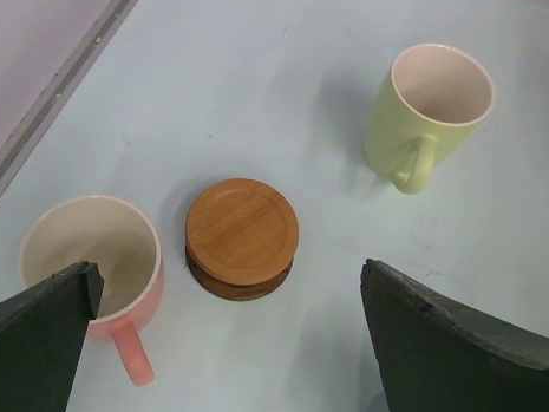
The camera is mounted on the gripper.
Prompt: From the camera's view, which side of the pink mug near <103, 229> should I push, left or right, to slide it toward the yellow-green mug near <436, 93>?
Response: left

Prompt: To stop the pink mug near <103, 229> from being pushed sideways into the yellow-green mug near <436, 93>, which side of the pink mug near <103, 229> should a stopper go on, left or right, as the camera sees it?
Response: right

